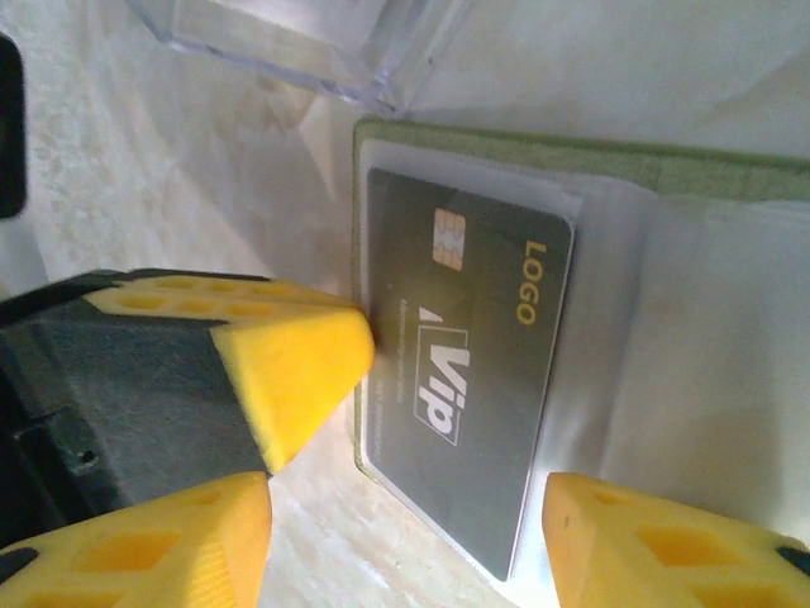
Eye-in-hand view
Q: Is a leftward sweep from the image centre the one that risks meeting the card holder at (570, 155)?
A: no
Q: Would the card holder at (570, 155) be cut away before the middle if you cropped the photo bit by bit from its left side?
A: no
